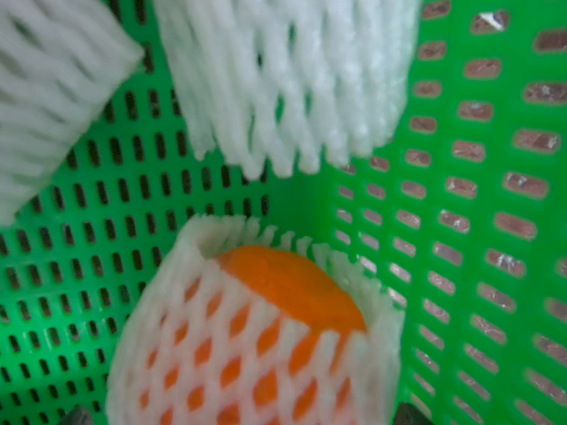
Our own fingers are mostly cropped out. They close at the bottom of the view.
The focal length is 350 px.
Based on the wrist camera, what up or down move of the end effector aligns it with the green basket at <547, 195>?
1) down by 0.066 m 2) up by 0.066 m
2
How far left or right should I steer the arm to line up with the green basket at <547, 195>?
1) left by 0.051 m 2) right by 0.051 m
2
